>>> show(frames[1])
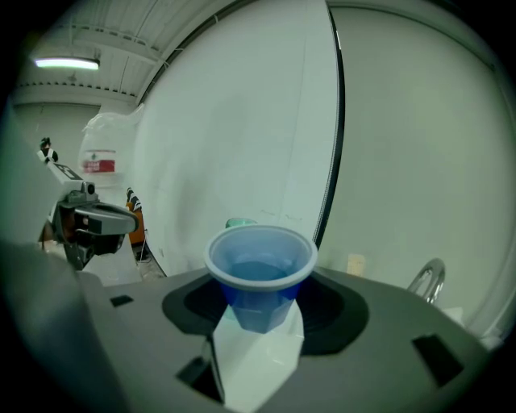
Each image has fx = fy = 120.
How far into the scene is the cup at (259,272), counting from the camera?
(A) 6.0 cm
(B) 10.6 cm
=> B
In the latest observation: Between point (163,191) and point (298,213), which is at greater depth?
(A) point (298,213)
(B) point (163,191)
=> B
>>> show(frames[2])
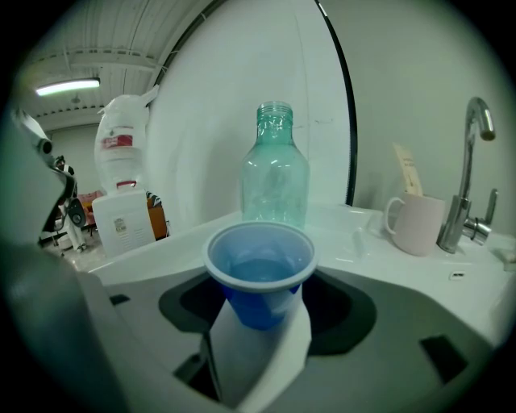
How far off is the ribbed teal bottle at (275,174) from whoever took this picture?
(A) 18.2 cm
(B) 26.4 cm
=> A
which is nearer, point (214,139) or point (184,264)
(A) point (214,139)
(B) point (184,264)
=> B
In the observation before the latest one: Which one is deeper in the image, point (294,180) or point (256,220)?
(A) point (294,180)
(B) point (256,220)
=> B
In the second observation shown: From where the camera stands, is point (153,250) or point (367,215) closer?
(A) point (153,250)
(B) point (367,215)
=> A
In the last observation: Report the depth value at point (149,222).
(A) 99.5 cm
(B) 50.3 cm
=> B
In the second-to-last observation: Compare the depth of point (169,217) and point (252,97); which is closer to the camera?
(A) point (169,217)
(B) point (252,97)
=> B
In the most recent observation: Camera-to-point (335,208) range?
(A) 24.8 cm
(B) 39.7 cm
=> A
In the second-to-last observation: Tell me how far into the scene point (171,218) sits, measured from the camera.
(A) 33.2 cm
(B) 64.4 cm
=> B
